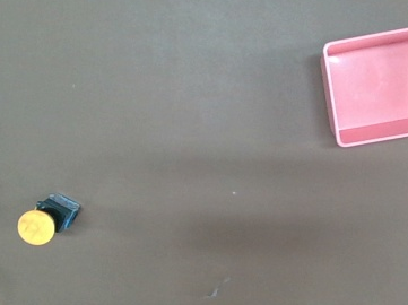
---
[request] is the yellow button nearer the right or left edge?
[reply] Left
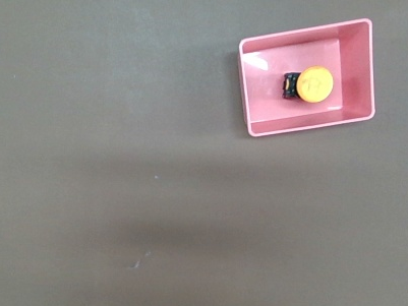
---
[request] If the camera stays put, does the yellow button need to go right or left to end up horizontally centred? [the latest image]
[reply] Left
